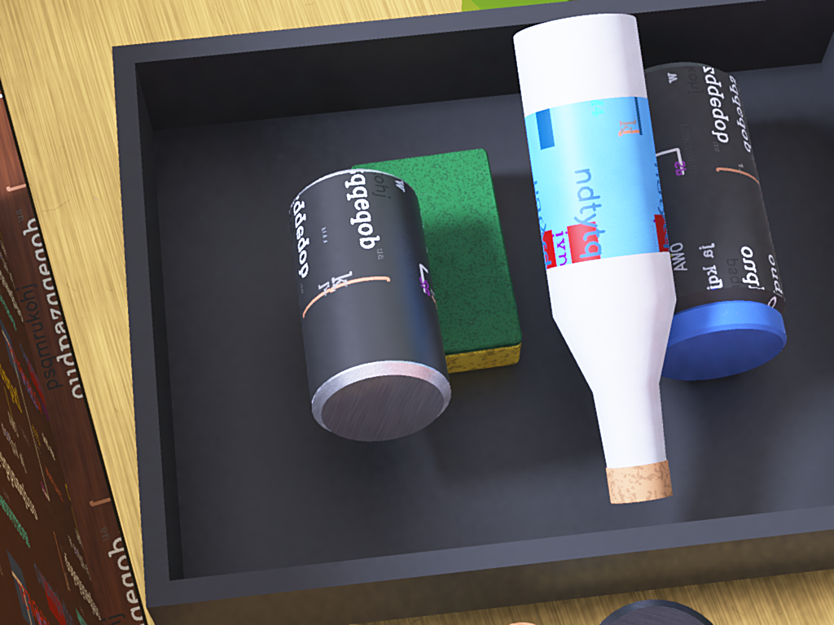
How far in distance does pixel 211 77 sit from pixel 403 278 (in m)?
0.183

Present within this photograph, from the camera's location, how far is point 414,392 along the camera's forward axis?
856 mm

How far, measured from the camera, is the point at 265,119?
3.360 feet

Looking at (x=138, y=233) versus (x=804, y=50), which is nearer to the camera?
(x=138, y=233)

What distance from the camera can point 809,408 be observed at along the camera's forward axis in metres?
0.957

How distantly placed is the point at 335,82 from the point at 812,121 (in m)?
0.266

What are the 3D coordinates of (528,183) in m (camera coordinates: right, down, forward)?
(0.061, -0.071, 1.009)

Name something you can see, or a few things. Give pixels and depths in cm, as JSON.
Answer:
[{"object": "bottle", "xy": [603, 230], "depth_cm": 86.6}]

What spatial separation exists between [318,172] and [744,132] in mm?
231

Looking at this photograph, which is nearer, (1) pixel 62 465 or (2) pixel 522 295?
(2) pixel 522 295

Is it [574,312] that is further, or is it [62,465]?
[62,465]

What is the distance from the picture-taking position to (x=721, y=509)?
0.935 metres

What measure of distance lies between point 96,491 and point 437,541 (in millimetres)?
1023

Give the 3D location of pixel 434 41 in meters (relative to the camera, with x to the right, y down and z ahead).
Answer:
(0.009, -0.143, 0.970)

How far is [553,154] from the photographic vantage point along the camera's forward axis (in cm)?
87.5

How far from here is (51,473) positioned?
1768 mm

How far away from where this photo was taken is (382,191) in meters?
0.899

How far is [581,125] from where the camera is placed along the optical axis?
86.8 centimetres
